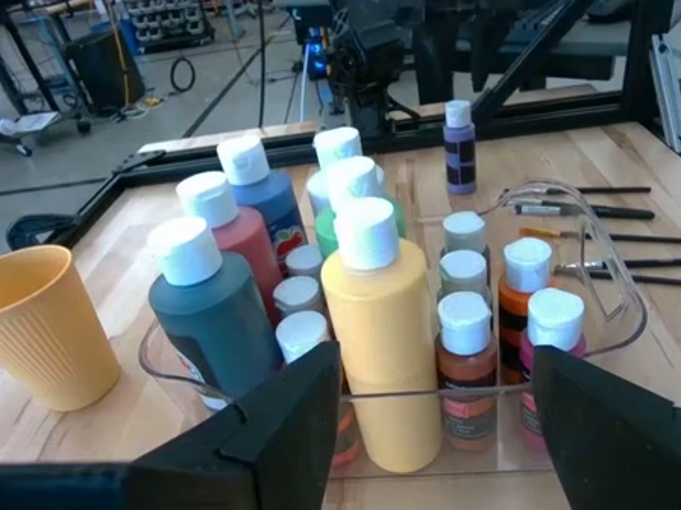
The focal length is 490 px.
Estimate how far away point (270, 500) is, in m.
0.065
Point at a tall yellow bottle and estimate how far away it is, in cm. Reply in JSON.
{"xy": [373, 273], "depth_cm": 21.5}
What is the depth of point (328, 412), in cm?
9.3
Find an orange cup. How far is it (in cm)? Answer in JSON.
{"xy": [18, 286], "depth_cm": 35.1}
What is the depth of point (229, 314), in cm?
22.7
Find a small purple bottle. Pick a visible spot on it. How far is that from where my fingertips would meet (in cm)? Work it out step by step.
Where the fingertips would meet: at (438, 363), depth ~ 11.0 cm
Small purple bottle: at (460, 129), depth ~ 51.6 cm
Ahead = object depth - fingertip depth = 51.6 - 11.0 = 40.6 cm
Right of the fingertips ~ 6.1 cm
Down from the fingertips ~ -17.5 cm
Distance = sqrt(ahead**2 + right**2 + down**2) = sqrt(40.6**2 + 6.1**2 + (-17.5)**2) = 44.6 cm
